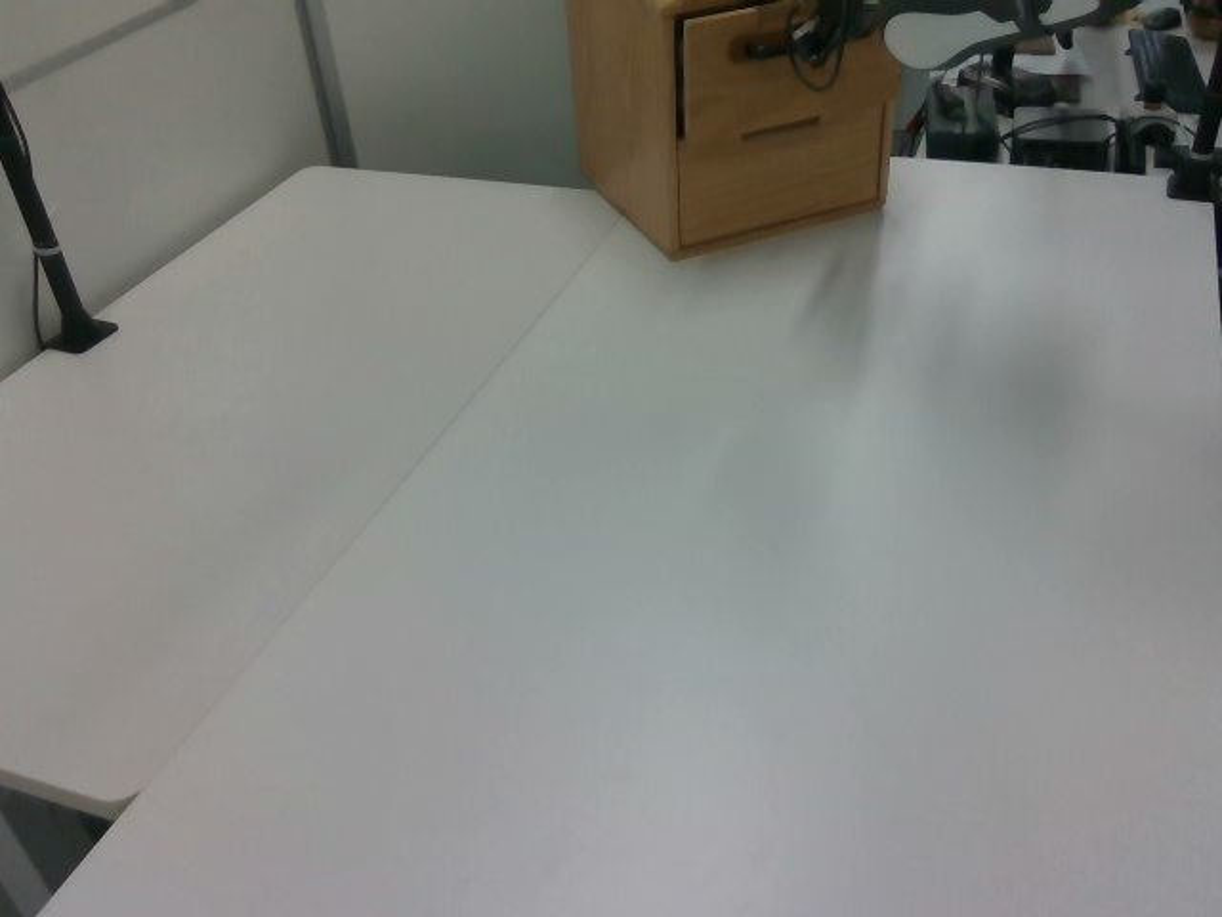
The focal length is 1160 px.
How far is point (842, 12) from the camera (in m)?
1.279
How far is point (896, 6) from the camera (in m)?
1.115
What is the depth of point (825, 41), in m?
1.362
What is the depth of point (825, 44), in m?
1.364
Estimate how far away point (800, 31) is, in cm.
133.1
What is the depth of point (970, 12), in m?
1.071
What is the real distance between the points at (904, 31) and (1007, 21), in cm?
9.9
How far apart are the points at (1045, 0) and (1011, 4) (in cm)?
3.1
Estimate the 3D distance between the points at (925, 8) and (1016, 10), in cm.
8.7
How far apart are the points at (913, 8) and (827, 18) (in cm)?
21.6
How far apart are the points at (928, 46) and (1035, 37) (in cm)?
9.9
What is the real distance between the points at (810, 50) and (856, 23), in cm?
7.8
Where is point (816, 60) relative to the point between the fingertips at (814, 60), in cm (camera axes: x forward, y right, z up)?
-2.2, -0.2, -0.7
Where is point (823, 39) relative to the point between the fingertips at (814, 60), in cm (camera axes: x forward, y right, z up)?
-7.0, -0.1, 0.1
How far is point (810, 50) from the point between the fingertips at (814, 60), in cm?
7.8
